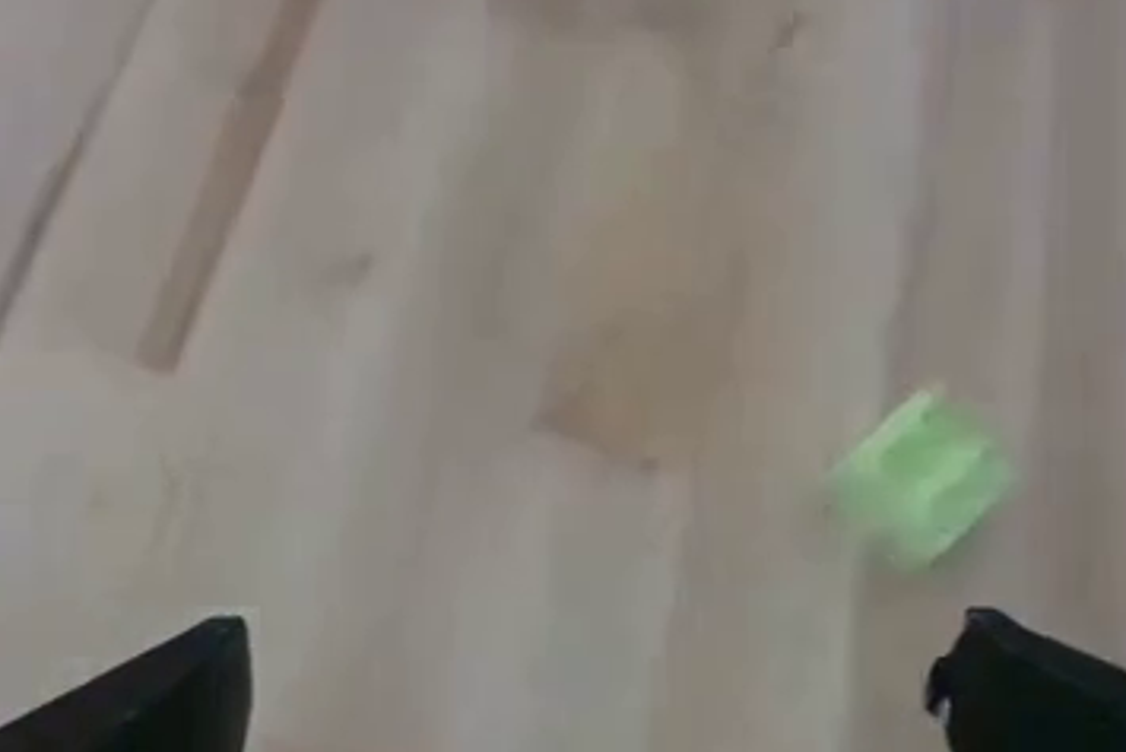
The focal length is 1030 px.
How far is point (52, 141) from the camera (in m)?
0.27
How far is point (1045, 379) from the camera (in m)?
0.29
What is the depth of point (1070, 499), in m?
0.28
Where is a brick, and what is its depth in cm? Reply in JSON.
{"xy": [924, 474], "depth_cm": 24.8}
